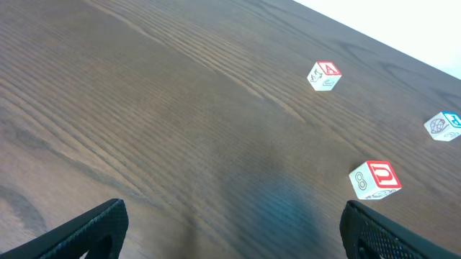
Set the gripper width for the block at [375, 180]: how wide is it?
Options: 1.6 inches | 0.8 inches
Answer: 1.6 inches
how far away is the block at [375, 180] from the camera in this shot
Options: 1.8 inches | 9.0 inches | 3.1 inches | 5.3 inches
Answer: 9.0 inches
